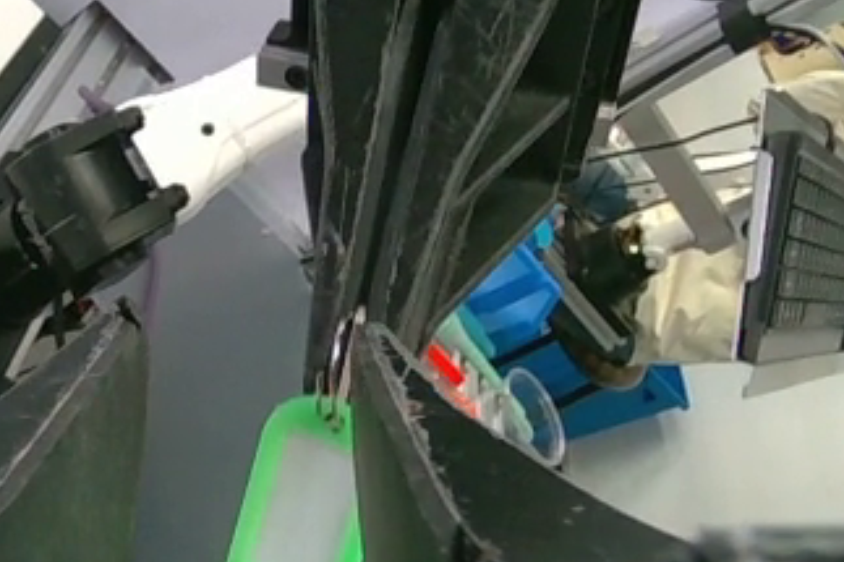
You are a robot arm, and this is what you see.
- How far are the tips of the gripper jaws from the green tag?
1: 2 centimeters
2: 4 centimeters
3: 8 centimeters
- 2: 4 centimeters
